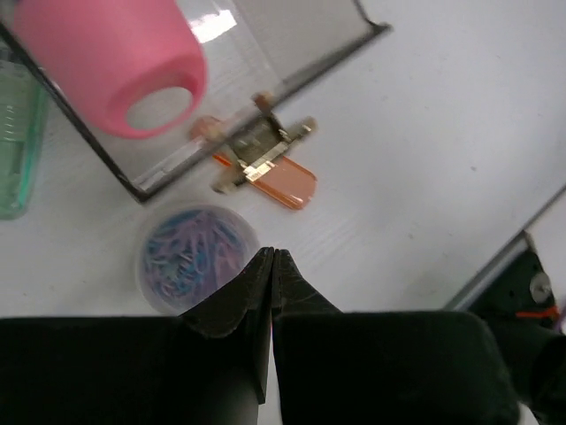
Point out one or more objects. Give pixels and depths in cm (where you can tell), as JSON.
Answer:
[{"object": "green bottle", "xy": [16, 133], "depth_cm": 16.3}, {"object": "clear holder", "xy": [265, 53]}, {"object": "orange clip", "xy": [276, 175], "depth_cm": 21.7}]

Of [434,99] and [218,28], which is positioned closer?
[218,28]

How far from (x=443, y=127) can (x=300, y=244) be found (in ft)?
0.52

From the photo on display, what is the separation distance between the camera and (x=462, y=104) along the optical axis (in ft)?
0.96

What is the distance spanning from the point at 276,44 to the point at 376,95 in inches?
3.28

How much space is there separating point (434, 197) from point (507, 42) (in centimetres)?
16.3

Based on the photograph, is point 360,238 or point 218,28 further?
point 360,238

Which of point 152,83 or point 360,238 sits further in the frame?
point 360,238

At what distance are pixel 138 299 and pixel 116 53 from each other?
0.489ft

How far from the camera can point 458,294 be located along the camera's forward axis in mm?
303

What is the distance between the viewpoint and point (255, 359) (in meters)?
0.09

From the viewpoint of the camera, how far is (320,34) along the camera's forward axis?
236 mm

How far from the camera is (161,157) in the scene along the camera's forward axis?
0.20 m

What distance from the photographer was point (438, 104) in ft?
0.92

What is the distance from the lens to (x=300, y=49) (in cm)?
23.1

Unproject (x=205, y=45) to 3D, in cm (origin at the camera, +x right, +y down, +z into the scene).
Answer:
(-4.8, -10.3, 20.6)

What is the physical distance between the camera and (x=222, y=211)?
17.5 cm

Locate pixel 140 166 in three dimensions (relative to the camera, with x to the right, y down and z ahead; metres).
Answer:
(-0.083, -0.029, 0.196)
